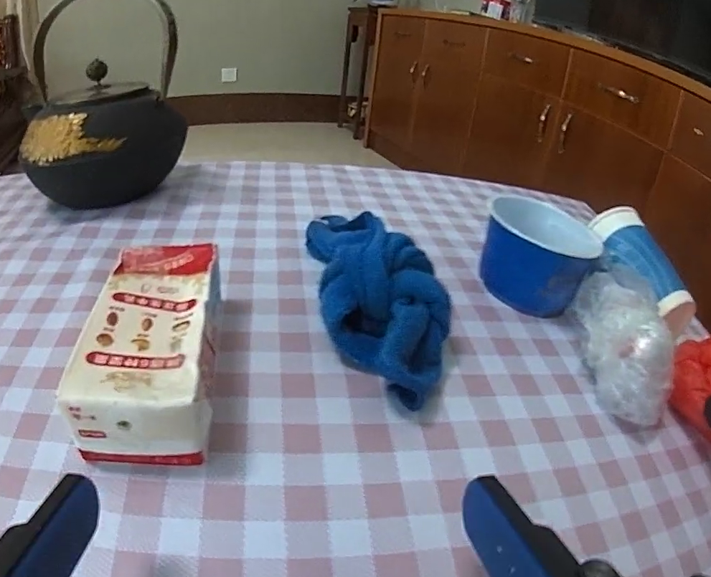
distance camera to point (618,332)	20 centimeters.
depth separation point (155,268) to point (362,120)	206 centimeters.
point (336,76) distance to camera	246 centimeters.
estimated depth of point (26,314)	19 centimeters.
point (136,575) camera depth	10 centimeters.
